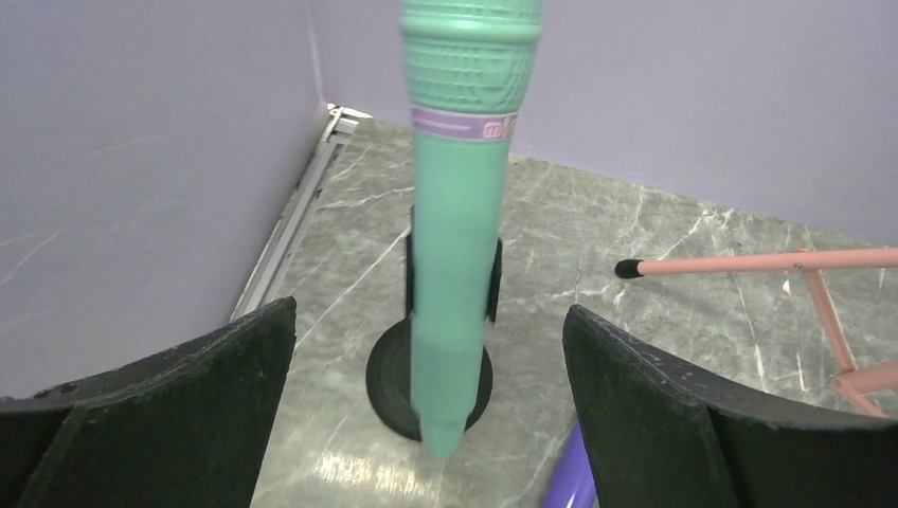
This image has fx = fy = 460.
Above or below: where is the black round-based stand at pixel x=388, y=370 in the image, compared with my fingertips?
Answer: below
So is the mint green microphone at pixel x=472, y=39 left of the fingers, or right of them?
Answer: right
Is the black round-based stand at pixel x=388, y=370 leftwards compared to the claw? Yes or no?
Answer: yes
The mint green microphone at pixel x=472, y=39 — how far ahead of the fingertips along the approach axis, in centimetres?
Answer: 4.9 centimeters
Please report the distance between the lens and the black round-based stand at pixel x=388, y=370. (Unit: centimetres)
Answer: 38.6 centimeters
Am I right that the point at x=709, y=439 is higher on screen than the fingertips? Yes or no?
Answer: no
